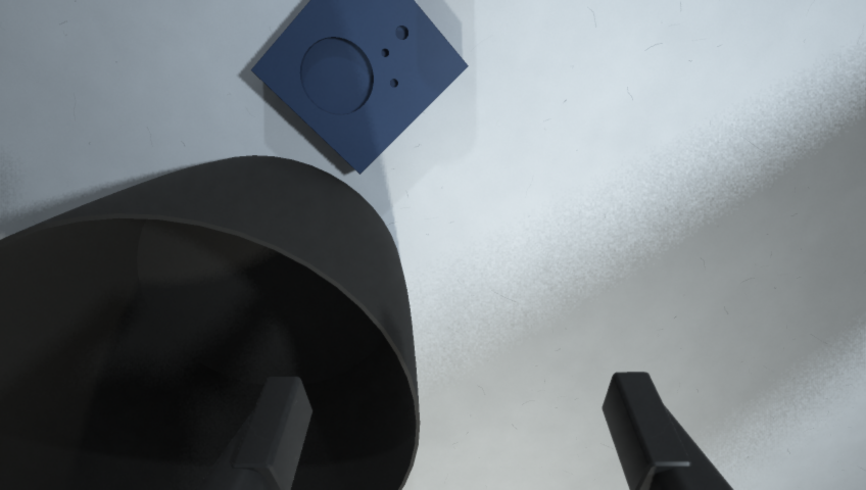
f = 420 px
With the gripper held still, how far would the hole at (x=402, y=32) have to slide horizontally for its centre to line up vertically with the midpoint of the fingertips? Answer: roughly 4 inches
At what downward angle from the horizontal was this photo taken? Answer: roughly 67°
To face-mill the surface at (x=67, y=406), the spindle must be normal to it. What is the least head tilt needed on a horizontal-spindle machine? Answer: roughly 1°
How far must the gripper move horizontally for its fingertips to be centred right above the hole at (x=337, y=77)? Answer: roughly 3 inches
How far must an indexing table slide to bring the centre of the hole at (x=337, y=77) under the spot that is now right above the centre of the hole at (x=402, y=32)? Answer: roughly 2 inches
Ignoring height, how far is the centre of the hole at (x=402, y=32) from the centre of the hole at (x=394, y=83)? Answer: roughly 1 inch
